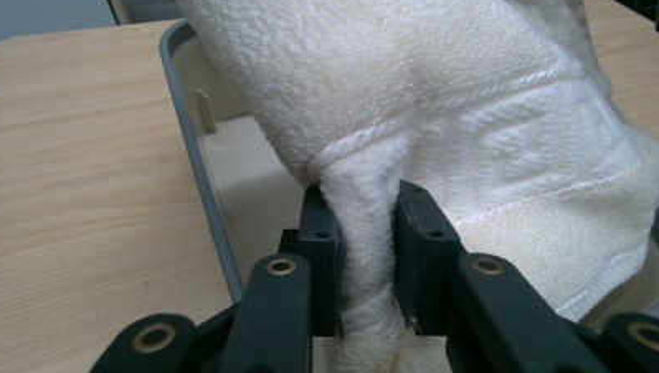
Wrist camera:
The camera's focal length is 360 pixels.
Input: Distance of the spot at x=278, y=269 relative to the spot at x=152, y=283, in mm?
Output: My estimate is 178mm.
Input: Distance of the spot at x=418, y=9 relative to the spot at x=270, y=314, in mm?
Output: My estimate is 93mm.
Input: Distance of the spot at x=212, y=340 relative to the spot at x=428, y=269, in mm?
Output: My estimate is 46mm.
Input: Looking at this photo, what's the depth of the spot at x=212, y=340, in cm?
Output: Somewhere near 6.4cm.
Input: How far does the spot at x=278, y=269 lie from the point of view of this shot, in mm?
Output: It's 70mm away.
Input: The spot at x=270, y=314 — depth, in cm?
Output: 5.7cm, roughly.
